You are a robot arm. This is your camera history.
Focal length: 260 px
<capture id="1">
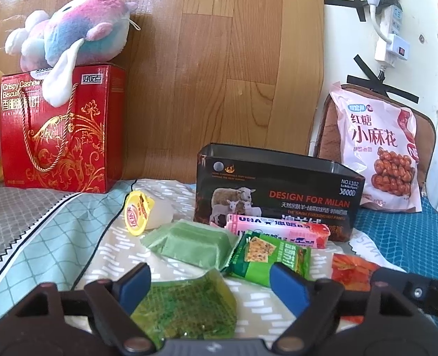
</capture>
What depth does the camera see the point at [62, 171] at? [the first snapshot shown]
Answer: 35.0 centimeters or so.
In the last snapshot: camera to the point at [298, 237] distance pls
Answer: Maybe 26.8 centimeters.
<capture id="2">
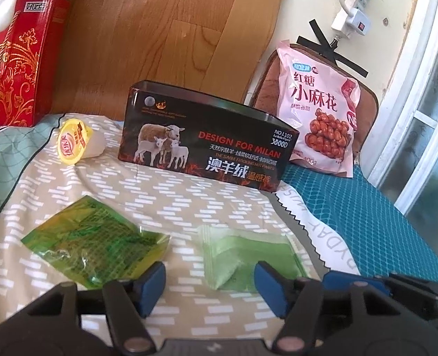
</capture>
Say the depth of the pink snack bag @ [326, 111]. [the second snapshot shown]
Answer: It's about 43.3 centimeters away.
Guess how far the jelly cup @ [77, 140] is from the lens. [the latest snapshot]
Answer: The depth is 22.7 centimeters.
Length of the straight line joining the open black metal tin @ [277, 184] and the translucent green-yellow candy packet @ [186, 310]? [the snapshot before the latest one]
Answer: Around 17.3 centimeters.
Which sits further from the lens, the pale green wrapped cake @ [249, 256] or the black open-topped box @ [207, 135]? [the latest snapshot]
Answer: The black open-topped box is the more distant one.
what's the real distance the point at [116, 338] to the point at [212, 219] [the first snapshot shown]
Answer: It's about 24.3 centimeters.
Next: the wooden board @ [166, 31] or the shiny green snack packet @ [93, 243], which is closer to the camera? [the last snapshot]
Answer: That would be the shiny green snack packet.
